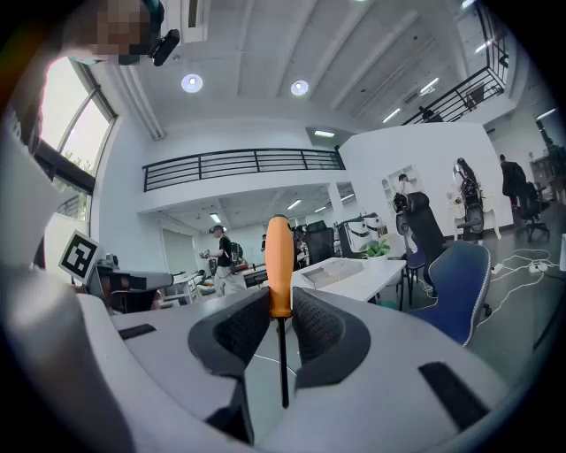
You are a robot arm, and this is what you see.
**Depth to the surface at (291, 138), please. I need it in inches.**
162.6 inches

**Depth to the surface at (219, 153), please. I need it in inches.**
123.4 inches

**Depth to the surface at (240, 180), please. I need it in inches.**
122.8 inches

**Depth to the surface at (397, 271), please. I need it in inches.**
21.7 inches

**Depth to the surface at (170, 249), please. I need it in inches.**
152.0 inches

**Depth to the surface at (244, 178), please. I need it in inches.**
124.0 inches

